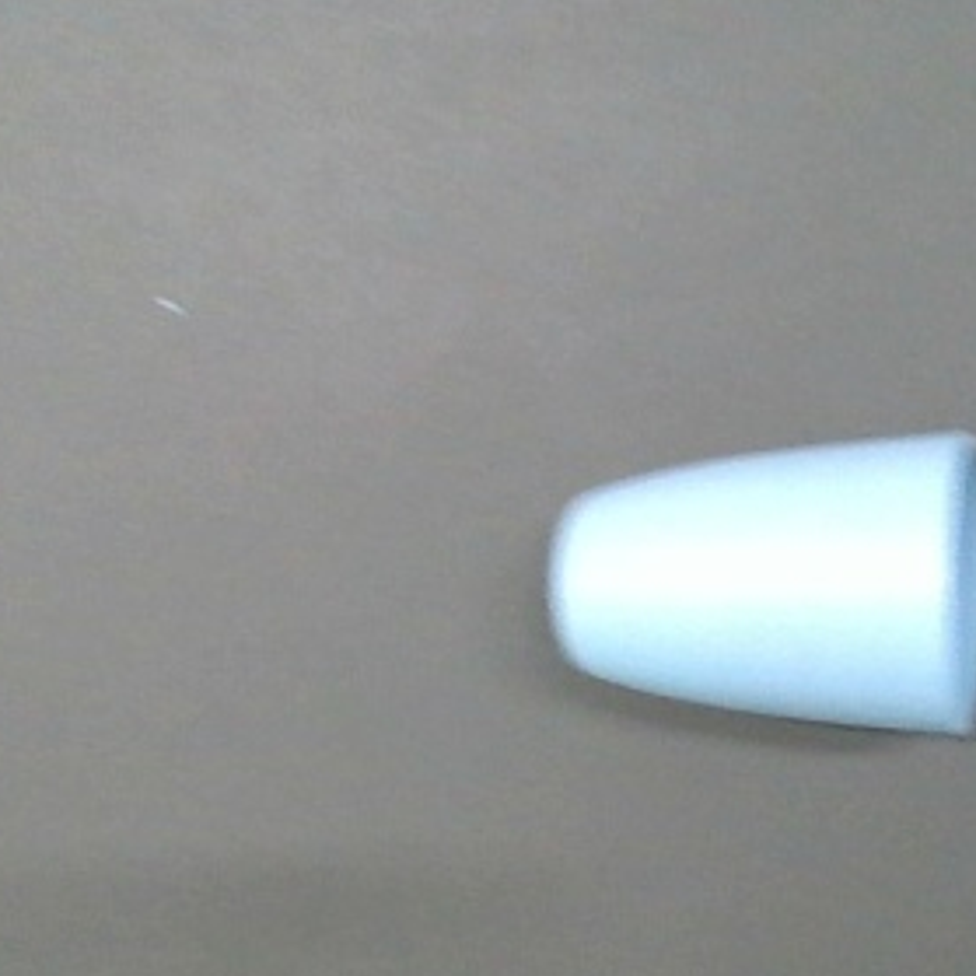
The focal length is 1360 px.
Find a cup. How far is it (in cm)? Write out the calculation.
Location: (813, 582)
Endpoints: (771, 453), (771, 711)
Size in the image = 711 - 453 = 258 px
True size ≈ 6.7 cm
Depth = focal length × true size / size in the image = 1360 × 6.7 / 258 = 35.3 cm
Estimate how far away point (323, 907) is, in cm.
48.4
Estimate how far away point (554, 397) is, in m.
0.42
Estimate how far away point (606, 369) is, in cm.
41.2
